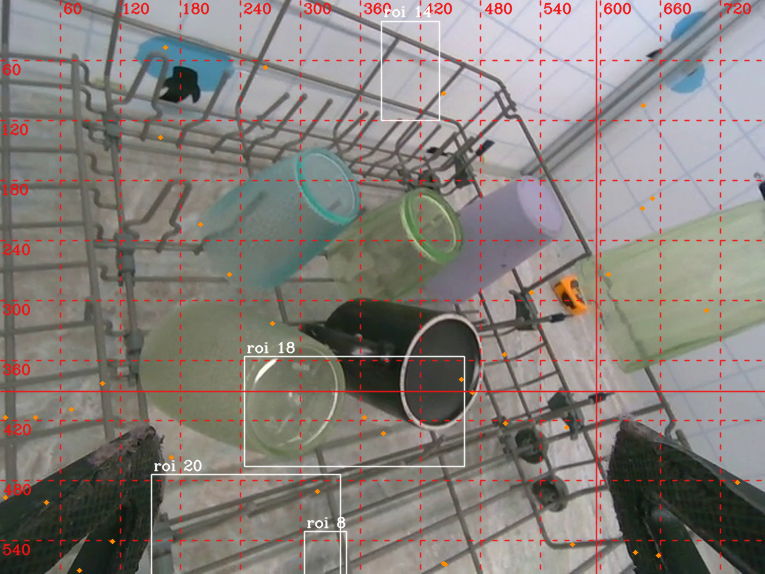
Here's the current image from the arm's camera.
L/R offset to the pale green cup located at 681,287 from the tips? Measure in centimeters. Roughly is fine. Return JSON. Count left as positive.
{"left_cm": -19}
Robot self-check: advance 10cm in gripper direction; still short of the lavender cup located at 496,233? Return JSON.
{"result": true}
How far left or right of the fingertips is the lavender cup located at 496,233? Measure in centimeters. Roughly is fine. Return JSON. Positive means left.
{"left_cm": -10}
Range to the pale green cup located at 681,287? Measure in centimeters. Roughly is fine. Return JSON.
{"result_cm": 29}
